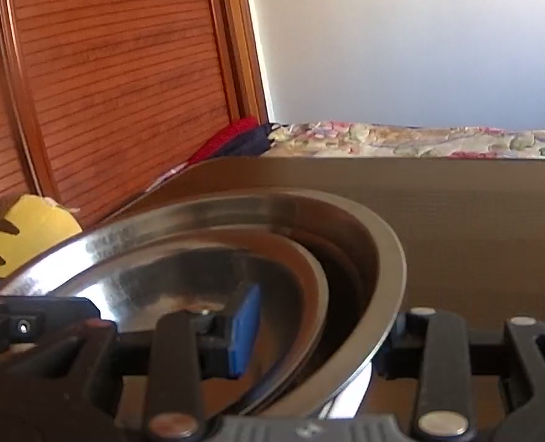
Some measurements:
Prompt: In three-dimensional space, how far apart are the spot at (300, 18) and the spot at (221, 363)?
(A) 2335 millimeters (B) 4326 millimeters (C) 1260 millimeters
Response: (A) 2335 millimeters

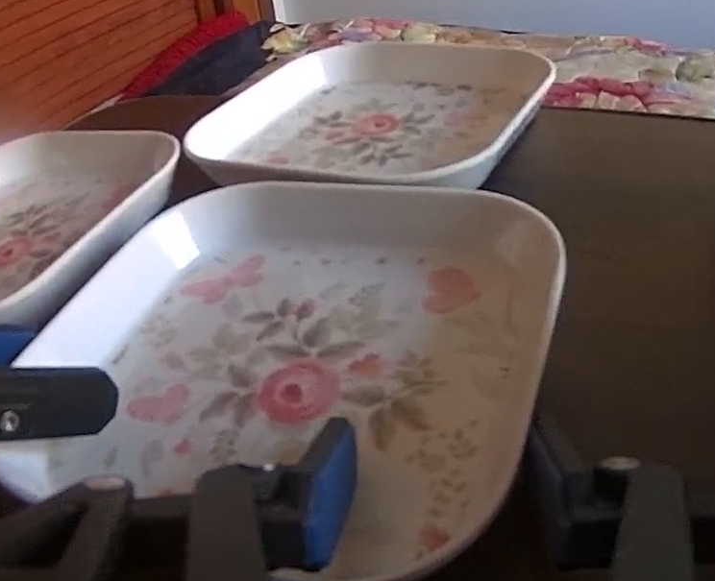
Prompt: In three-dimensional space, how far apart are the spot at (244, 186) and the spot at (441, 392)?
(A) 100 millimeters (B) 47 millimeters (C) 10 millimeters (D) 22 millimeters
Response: (A) 100 millimeters

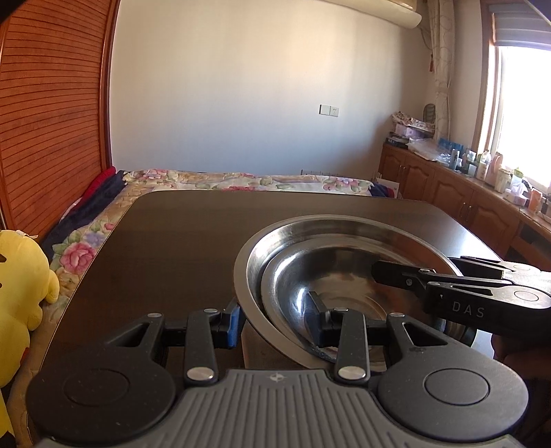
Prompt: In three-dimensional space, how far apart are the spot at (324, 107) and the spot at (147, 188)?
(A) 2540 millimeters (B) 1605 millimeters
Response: (B) 1605 millimeters

